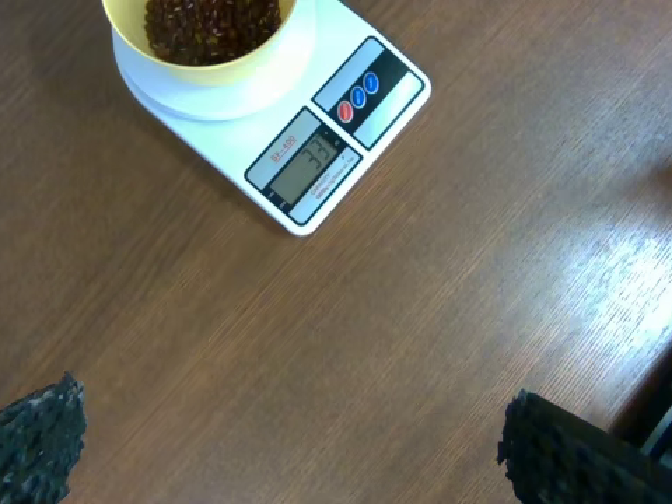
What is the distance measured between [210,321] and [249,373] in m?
0.05

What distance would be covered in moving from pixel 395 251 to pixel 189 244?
14.9cm

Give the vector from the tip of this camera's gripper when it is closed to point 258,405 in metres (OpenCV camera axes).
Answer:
(-0.046, 0.072, 0.217)

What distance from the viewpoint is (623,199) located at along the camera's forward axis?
14.00 inches

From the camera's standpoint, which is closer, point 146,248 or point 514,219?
point 146,248

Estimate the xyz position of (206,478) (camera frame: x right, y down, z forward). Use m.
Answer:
(-0.088, 0.154, 0.302)

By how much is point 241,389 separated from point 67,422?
0.770 ft

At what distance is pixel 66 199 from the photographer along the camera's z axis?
0.32 meters

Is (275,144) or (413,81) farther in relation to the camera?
(413,81)

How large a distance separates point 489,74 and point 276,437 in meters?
0.31

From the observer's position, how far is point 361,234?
0.34 m

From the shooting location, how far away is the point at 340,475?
0.31m

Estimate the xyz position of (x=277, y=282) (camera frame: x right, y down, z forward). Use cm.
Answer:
(-4.2, 2.2, 32.4)

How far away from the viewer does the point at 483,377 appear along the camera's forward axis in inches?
12.92

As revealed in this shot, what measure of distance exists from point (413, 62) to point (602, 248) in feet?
0.65

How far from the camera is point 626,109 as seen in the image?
0.37 metres

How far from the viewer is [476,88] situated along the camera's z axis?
0.36 meters

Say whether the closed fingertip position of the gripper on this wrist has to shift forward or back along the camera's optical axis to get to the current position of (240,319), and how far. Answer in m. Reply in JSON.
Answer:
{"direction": "forward", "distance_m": 0.224}

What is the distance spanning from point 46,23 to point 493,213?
374 mm

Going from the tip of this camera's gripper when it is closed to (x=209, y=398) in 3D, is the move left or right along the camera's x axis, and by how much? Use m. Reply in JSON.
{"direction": "left", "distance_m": 0.080}

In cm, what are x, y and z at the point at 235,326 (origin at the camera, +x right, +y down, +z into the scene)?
(-7.1, 5.3, 31.7)

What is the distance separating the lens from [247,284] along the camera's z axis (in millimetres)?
322

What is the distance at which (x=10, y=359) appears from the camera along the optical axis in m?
0.30

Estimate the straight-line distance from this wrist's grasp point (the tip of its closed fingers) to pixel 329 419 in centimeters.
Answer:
23.5

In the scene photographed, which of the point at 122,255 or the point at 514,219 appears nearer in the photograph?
the point at 122,255
